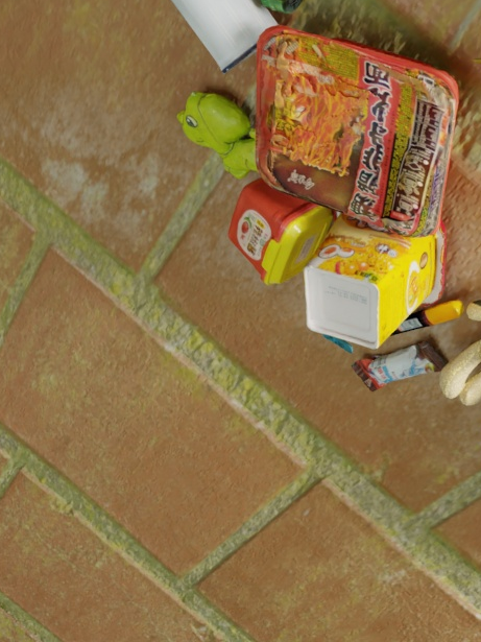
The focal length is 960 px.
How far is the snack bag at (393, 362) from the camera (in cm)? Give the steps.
Edge pixels: (358, 376), (441, 351)
Real size ~ 9.3 cm
Apparent size = sqrt((441 - 358)**2 + (376 - 351)**2) = 87 px
Depth = focal length * real size / apparent size = 960 * 9.3 / 87 = 102.6 cm
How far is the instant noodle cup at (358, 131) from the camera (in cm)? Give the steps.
Edge pixels: (265, 30), (436, 229)
Real size ~ 23.0 cm
Apparent size = sqrt((436 - 265)**2 + (229 - 30)**2) = 262 px
Depth = focal length * real size / apparent size = 960 * 23.0 / 262 = 84.3 cm
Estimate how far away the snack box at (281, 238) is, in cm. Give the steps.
Edge pixels: (232, 217), (316, 252)
Real size ~ 9.1 cm
Apparent size = sqrt((316 - 232)**2 + (252 - 217)**2) = 91 px
Depth = focal length * real size / apparent size = 960 * 9.1 / 91 = 96.0 cm
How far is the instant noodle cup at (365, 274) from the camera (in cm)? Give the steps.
Edge pixels: (303, 278), (446, 278)
Real size ~ 13.4 cm
Apparent size = 446 - 303 = 143 px
Depth = focal length * real size / apparent size = 960 * 13.4 / 143 = 90.0 cm
